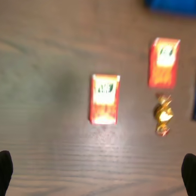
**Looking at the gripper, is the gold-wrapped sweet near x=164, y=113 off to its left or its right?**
Right

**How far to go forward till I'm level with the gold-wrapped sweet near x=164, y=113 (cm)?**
Around 15.0 cm

